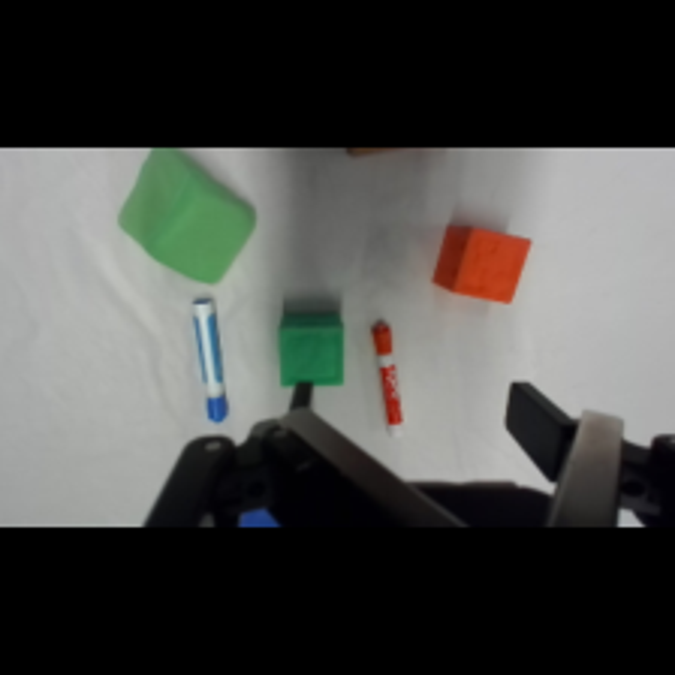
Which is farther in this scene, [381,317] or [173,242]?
[381,317]

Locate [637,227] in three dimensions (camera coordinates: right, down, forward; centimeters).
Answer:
(29.1, -11.2, 35.5)

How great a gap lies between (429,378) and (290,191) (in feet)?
0.748

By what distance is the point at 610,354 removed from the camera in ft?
1.285

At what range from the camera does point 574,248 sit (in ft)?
1.167

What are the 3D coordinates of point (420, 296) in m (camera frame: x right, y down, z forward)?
(0.080, -0.045, 0.357)

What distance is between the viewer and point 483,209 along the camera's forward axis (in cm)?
33.8

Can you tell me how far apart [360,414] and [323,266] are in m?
0.160

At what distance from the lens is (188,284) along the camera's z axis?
1.105ft

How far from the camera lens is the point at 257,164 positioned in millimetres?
312

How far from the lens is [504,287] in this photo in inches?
12.02

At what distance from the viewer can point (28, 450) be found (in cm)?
37.1

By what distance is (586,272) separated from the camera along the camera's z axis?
0.364m

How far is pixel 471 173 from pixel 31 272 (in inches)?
15.84

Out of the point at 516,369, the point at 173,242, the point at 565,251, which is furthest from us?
the point at 516,369

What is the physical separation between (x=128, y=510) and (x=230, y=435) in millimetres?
147

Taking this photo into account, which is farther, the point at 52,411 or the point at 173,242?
the point at 52,411

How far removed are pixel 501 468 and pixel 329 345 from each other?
26.7cm

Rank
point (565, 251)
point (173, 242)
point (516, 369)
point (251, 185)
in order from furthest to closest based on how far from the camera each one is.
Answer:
point (516, 369), point (565, 251), point (251, 185), point (173, 242)

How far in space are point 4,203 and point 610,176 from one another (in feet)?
1.756

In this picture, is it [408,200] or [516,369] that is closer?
[408,200]

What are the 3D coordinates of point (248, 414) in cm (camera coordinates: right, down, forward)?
(-9.4, 7.5, 37.9)

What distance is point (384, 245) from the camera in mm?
340
